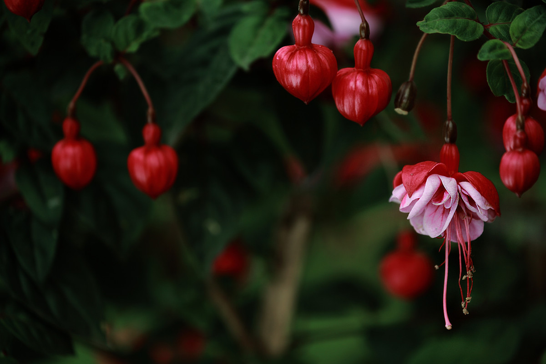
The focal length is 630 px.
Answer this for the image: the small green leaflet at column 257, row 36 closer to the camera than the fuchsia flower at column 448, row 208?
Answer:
No.
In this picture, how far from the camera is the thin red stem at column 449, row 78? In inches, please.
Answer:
Around 10.1 inches.
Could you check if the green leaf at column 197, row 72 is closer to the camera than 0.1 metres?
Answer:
No.
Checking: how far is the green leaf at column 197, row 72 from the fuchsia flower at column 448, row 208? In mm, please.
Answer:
It comes to 151 millimetres.
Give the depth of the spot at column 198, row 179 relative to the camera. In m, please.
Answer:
0.408 metres from the camera.
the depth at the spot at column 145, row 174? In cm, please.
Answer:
About 29.3 centimetres from the camera.
